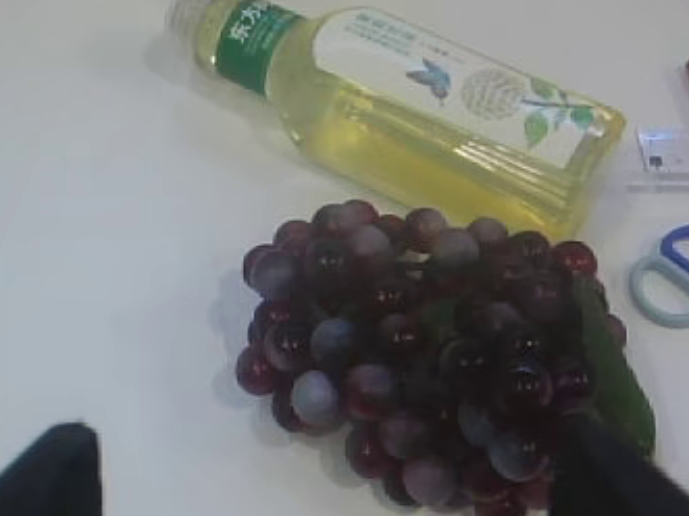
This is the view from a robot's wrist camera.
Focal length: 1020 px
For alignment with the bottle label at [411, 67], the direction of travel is right.
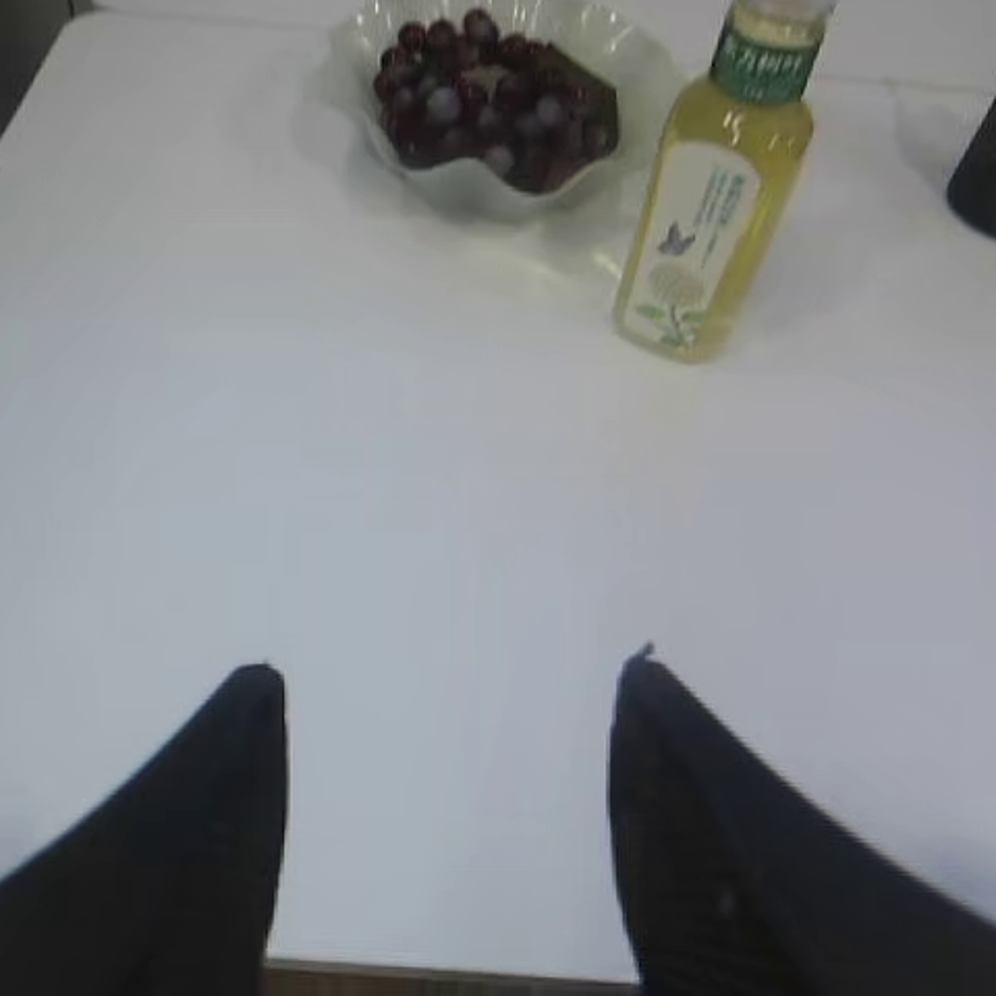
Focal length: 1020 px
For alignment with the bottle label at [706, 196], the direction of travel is right.
